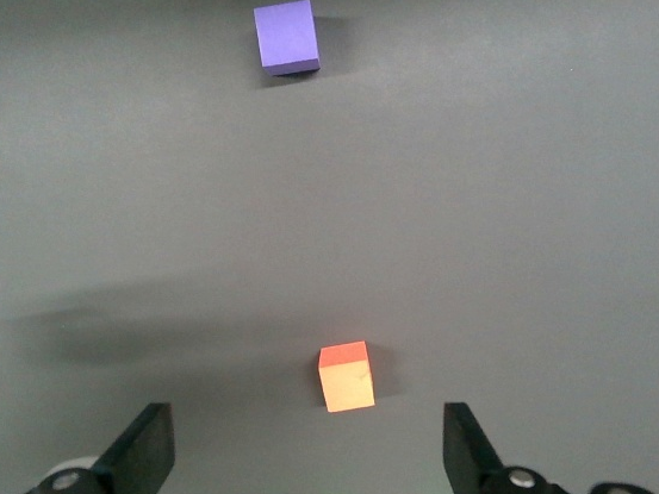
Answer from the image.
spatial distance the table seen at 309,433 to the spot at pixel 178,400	19.2 centimetres
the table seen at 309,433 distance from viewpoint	64.8 centimetres
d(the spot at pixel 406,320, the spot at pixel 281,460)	27.5 centimetres
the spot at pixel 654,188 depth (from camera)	56.8 centimetres
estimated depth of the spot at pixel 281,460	65.8 centimetres
